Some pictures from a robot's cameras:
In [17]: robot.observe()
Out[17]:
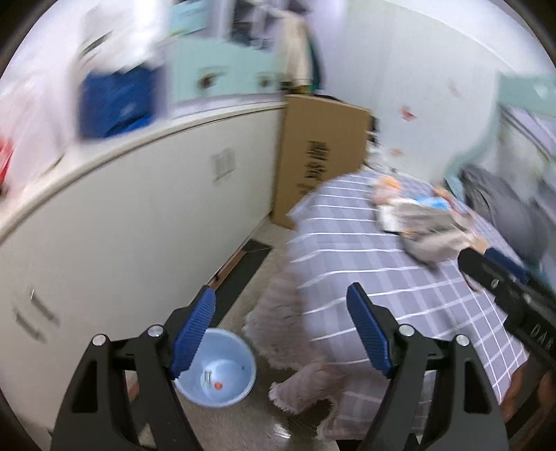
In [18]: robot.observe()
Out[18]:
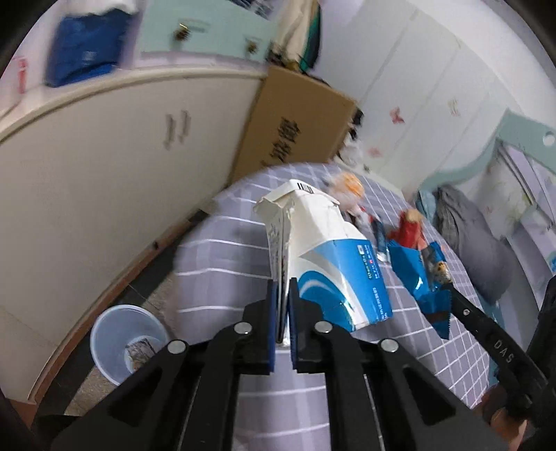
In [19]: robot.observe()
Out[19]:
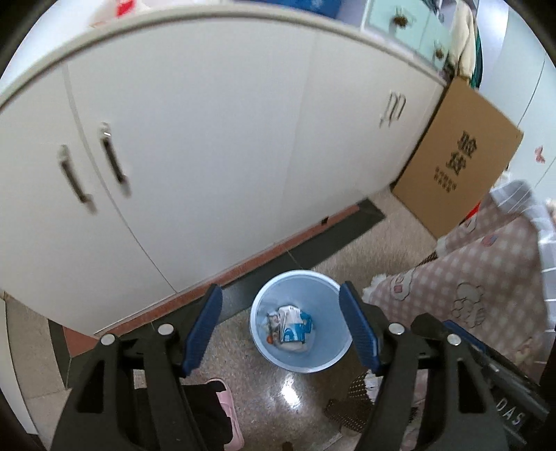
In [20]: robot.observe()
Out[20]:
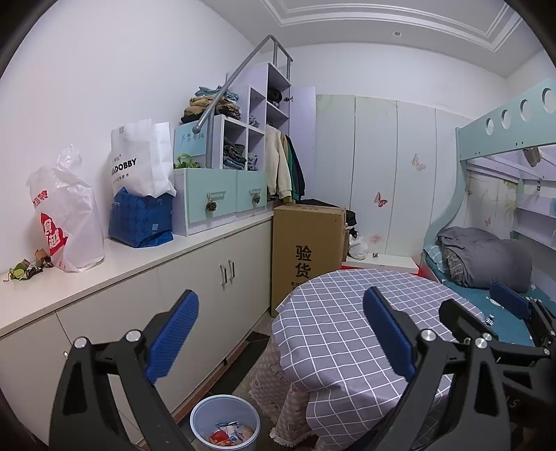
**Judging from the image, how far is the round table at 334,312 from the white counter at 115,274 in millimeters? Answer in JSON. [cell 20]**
{"answer_mm": 601}

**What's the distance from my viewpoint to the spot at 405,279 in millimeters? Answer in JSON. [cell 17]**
{"answer_mm": 226}

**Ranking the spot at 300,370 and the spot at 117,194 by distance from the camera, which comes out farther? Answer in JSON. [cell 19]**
{"answer": "spot at 300,370"}

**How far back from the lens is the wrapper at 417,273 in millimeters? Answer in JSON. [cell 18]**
{"answer_mm": 156}

